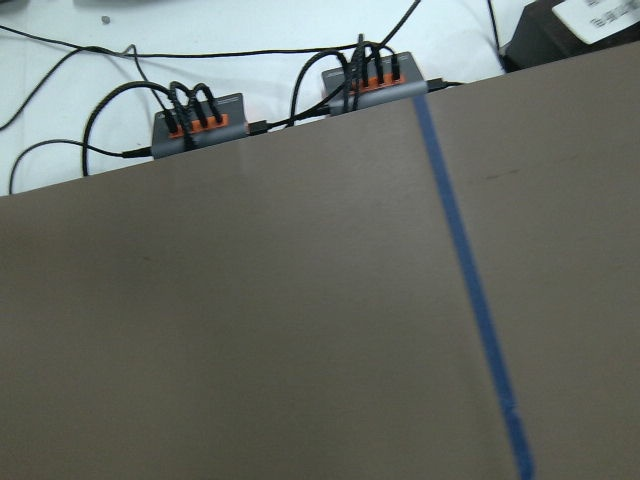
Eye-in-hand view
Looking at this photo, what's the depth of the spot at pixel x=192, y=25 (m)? Approximately 0.531 m
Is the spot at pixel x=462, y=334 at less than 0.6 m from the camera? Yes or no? Yes
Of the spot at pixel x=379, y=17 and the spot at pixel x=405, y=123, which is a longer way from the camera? The spot at pixel x=379, y=17
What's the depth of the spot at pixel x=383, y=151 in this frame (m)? Approximately 0.340 m
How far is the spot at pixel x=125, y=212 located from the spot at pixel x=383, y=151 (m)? Approximately 0.196 m
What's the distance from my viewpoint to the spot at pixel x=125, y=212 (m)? Approximately 0.342 m
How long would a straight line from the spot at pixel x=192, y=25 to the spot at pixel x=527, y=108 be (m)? Approximately 0.385 m
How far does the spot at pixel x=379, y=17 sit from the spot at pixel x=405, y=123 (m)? Approximately 0.226 m
